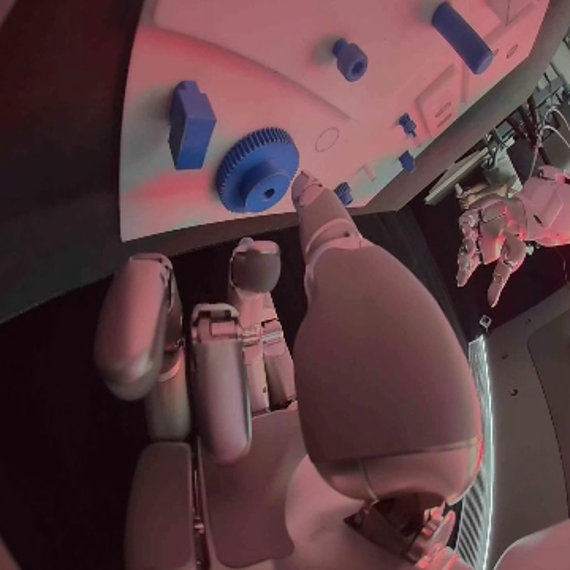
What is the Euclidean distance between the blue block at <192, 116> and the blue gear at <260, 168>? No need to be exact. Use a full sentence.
In the real scene, the blue block at <192, 116> and the blue gear at <260, 168> are separated by 7 centimeters, point to point.

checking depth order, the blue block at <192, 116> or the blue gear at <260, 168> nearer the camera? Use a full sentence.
Between the blue block at <192, 116> and the blue gear at <260, 168>, the lens is nearest to the blue block.

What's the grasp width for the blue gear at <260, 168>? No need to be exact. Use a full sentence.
The span of the blue gear at <260, 168> from edge to edge is 6 centimeters.

